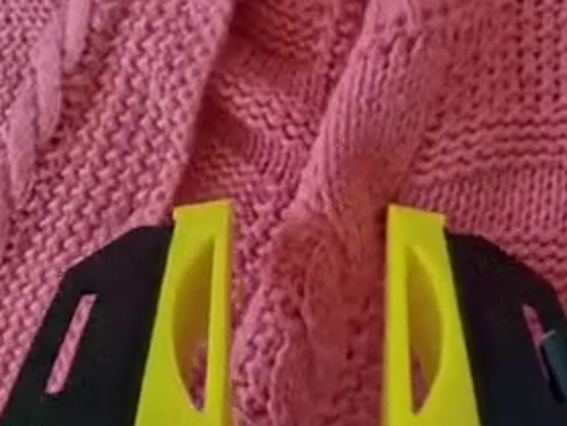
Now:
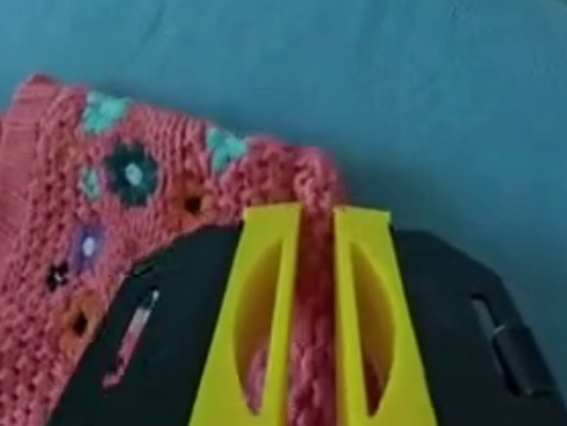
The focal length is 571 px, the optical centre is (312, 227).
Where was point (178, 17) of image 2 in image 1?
out of view
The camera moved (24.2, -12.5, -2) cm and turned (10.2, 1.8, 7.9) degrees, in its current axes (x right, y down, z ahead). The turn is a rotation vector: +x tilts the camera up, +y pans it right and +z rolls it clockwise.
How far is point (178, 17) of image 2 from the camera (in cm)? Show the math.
Match in image 1: out of view, so can't triangulate
Depth by eye ≈ 28.1 cm
